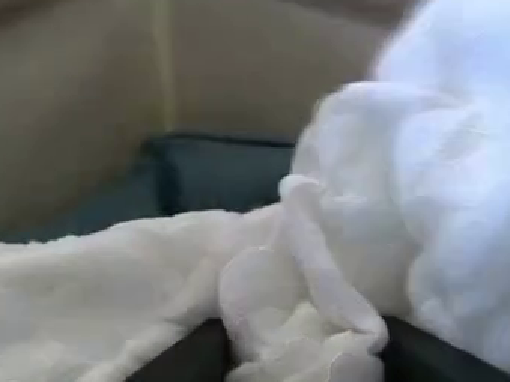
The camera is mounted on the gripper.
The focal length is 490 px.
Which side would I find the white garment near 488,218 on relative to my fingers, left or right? right
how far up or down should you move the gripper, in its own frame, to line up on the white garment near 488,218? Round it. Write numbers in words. up: three centimetres
